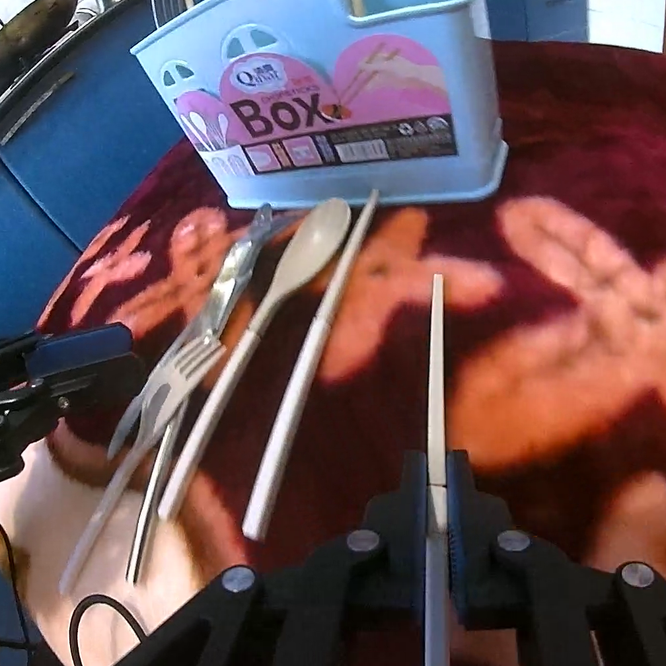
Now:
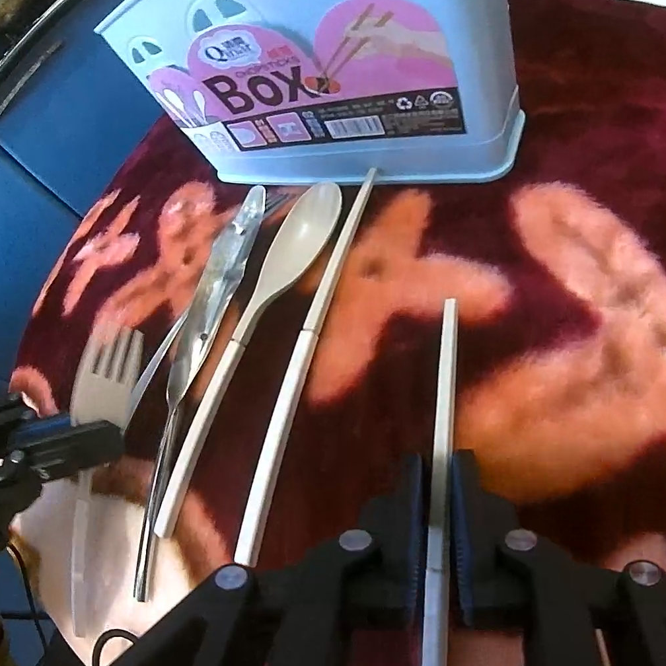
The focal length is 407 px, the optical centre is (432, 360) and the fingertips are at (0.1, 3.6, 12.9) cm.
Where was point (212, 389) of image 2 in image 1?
[226, 375]
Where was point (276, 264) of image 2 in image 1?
[290, 265]
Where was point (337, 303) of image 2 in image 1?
[347, 297]
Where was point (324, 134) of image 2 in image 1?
[334, 158]
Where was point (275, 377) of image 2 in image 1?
[287, 364]
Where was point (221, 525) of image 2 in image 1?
[229, 502]
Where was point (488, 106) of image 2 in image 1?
[477, 133]
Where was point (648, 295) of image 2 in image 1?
[622, 280]
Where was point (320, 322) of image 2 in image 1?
[331, 312]
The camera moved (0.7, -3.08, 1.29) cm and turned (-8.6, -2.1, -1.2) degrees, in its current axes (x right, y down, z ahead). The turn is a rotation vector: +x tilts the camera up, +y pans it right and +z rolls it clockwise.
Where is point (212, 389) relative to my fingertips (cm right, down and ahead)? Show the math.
Match in image 1: (226, 375)
Lens distortion: large, but it mostly cancels out here
With the camera's turn undone = (226, 375) rotated by (8.6, 2.1, 1.2) degrees = (244, 310)
Disparity in y = 310 - 389 = -79 px
Pixels from centre = 310 - 360 = -50 px
Depth = (focal length * move down - pixels from centre * move ahead) / disparity = (407 * (-3.08) - (-50) * 1.29) / (-79) = (-1253.56 - (-64.5)) / (-79) = -1189.06 / (-79) = 15.1 cm
Right of the camera: about -9.2 cm
Down from the camera: about 1.2 cm
Offset = (right, down, depth) - fingertips = (-9.2, 1.2, 15.1) - (0.1, 3.6, 12.9) = (-9.3, -2.4, 2.2) cm
Between the fingers? no
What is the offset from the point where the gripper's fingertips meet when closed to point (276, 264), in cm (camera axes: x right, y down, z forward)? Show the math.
Match in image 1: (290, 265)
Lens distortion: large, but it mostly cancels out here
With the camera's turn undone = (290, 265) rotated by (8.6, 2.1, 1.2) degrees = (303, 196)
Disparity in y = 196 - 264 = -68 px
Pixels from centre = 196 - 360 = -164 px
Depth = (focal length * move down - pixels from centre * move ahead) / disparity = (407 * (-3.08) - (-164) * 1.29) / (-68) = (-1253.56 - (-211.56)) / (-68) = -1042 / (-68) = 15.3 cm
Right of the camera: about -6.3 cm
Down from the camera: about -3.9 cm
Offset = (right, down, depth) - fingertips = (-6.3, -3.9, 15.3) - (0.1, 3.6, 12.9) = (-6.4, -7.5, 2.4) cm
Between the fingers? no
